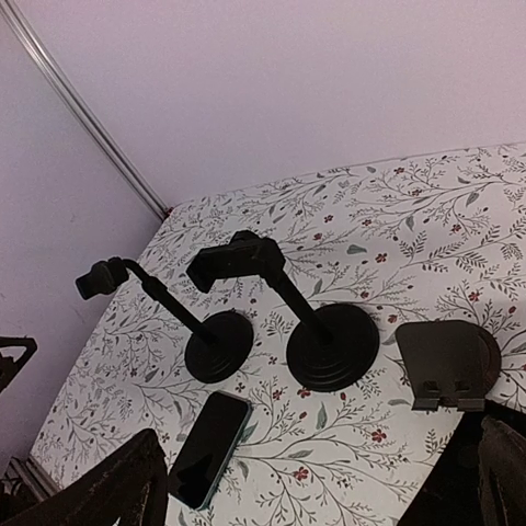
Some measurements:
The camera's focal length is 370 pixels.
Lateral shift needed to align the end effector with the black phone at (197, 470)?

left 0.139 m

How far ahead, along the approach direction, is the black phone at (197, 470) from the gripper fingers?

0.171 m

